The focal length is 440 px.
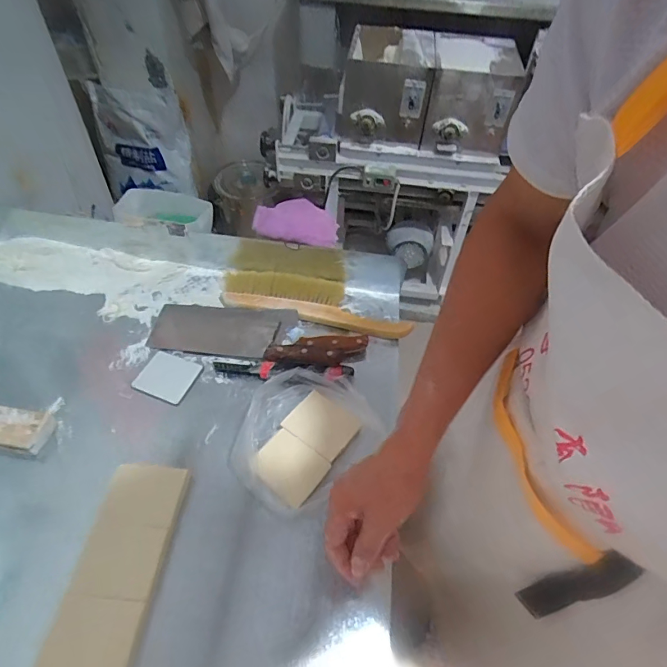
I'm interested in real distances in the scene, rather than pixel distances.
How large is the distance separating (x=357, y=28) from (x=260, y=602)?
1.634 m

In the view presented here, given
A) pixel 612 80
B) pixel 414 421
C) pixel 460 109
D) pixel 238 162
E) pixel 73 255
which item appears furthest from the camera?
pixel 238 162

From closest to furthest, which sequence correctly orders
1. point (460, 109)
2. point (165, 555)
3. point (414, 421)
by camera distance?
point (414, 421) → point (165, 555) → point (460, 109)

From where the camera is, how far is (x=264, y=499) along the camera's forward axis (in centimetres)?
57.8

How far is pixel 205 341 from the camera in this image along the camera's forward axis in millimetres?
748

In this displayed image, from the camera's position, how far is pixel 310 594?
0.523 metres

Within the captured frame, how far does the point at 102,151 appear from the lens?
1.756 metres

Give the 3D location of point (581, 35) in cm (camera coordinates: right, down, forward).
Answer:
(13.9, -16.7, 24.8)

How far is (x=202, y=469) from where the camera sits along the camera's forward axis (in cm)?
60.4

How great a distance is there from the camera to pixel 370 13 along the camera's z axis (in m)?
1.523

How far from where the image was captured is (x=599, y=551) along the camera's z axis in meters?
0.373

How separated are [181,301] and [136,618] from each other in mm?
498

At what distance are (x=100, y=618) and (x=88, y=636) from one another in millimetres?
18

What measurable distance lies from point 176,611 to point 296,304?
0.485m

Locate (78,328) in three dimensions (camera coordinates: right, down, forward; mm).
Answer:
(-444, -8, 774)

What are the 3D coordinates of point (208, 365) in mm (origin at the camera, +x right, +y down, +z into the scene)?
(-204, 52, 725)

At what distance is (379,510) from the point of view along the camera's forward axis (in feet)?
1.374

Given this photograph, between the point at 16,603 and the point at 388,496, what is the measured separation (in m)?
0.477

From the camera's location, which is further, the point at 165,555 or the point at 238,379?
the point at 238,379

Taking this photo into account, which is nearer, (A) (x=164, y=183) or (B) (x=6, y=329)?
(B) (x=6, y=329)

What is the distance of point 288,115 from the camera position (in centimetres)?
184.6

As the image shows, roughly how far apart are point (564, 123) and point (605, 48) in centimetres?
5.9

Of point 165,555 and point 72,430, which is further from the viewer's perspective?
point 72,430
